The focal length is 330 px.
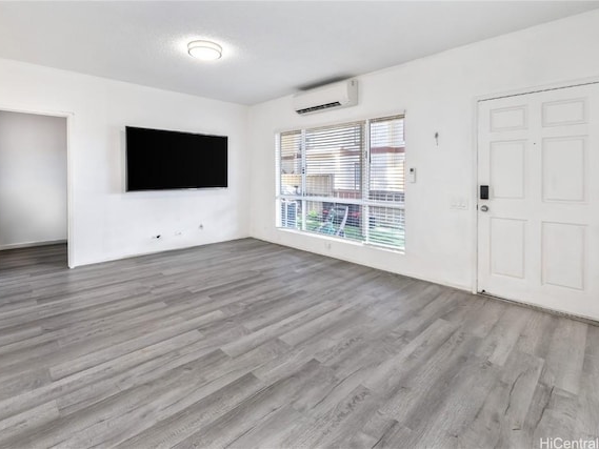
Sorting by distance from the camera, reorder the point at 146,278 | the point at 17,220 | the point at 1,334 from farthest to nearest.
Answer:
the point at 17,220 → the point at 146,278 → the point at 1,334

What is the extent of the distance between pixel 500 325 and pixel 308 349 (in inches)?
68.4

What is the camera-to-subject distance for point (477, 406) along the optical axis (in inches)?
73.4

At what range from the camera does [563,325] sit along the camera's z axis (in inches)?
114

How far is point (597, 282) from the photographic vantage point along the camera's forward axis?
2957 mm

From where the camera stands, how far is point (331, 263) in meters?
4.88

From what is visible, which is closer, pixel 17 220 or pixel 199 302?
pixel 199 302

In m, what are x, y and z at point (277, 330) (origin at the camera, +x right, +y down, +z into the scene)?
(-0.19, 0.90, 2.74)

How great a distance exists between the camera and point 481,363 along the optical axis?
90.2 inches

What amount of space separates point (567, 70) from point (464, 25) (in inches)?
39.2

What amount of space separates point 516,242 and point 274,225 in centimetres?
395

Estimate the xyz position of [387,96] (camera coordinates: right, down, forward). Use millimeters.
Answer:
(1156, -1688, 4313)

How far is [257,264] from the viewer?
15.7 feet

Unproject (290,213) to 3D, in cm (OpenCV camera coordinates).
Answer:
(-19, -20, 611)

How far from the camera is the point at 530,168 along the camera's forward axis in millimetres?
3251

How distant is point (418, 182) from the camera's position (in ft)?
13.5

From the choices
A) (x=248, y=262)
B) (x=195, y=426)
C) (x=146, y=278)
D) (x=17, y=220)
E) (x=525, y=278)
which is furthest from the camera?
(x=17, y=220)

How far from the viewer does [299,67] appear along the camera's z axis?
425 cm

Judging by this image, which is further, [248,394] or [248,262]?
[248,262]

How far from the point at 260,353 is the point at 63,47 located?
13.0ft

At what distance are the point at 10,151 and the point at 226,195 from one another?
12.6 feet

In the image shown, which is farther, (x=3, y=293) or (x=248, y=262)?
(x=248, y=262)

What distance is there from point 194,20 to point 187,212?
3447 mm
